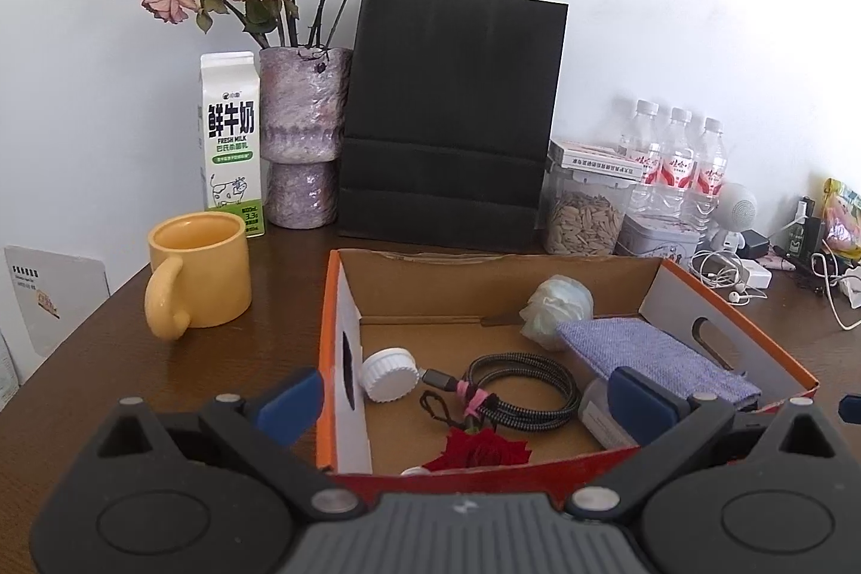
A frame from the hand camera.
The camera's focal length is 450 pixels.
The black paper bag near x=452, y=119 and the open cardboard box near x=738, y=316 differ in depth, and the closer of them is the open cardboard box.
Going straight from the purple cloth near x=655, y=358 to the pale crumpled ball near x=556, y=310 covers 9cm.
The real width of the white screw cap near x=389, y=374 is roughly 4cm.
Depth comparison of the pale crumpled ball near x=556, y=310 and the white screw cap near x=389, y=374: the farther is the pale crumpled ball.
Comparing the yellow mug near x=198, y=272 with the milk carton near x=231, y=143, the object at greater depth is the milk carton.
